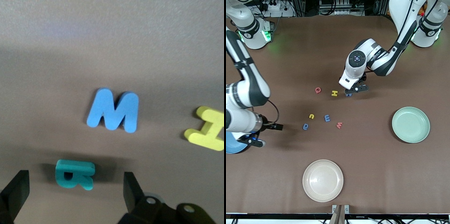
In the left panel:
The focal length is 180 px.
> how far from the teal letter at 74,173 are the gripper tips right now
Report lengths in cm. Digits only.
1.3
